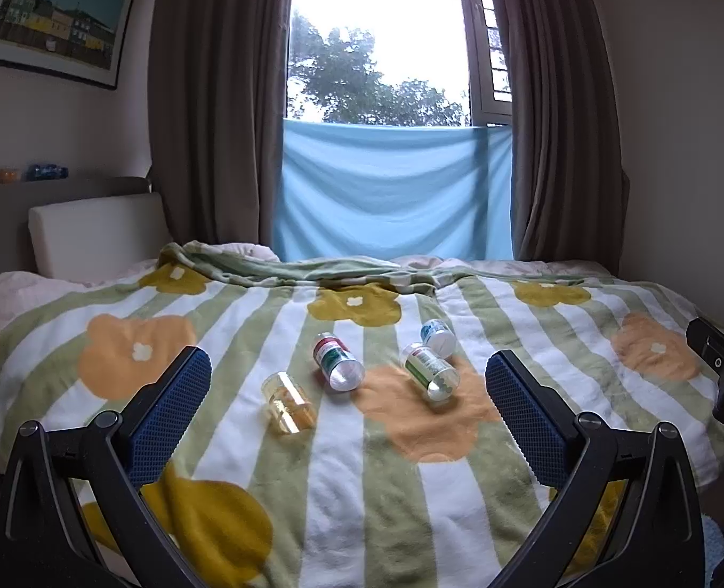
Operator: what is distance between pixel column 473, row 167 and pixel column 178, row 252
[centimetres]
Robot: 124.6
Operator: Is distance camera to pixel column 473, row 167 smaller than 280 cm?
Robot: yes
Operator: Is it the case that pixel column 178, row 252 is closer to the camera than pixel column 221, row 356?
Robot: no
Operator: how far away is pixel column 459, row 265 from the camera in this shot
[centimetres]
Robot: 112.5
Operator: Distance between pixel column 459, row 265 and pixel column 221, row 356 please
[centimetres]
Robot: 84.5
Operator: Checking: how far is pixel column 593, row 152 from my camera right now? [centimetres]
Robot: 109.0
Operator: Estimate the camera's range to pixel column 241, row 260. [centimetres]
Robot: 95.3
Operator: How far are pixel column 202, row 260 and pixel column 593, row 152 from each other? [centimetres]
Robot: 160.9
